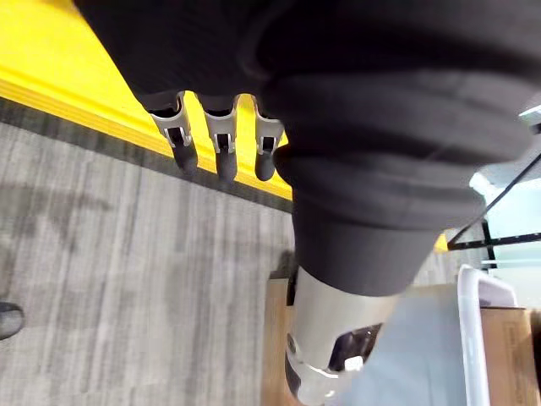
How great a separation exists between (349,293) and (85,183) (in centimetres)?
61.1

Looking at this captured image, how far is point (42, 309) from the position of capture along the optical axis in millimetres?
445

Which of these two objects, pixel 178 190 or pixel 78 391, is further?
pixel 178 190

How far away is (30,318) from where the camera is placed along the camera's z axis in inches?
17.08

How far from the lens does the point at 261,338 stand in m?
0.686

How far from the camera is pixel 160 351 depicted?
20.99 inches

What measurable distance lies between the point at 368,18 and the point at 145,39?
0.056 meters

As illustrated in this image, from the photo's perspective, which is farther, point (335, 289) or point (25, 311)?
point (25, 311)

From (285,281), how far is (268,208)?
0.227 meters

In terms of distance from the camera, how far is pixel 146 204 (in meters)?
0.581

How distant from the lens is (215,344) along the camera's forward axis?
608mm

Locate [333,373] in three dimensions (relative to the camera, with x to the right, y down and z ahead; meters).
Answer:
(0.020, 0.060, 0.094)

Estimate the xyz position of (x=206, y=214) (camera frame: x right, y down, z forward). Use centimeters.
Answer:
(-18.5, 0.8, 66.3)

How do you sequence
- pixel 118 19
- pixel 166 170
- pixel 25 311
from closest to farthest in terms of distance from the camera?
pixel 118 19 → pixel 25 311 → pixel 166 170

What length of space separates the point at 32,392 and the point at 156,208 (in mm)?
376

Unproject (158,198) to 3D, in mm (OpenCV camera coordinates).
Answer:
(-279, -30, 598)

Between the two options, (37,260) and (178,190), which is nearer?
(37,260)

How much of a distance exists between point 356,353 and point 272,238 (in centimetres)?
69.7

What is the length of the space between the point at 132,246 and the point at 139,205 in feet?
0.304

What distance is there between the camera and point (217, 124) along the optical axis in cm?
14.4

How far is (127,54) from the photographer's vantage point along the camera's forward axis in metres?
0.072

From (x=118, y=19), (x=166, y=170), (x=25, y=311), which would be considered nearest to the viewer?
(x=118, y=19)

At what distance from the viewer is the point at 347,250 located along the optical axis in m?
0.070
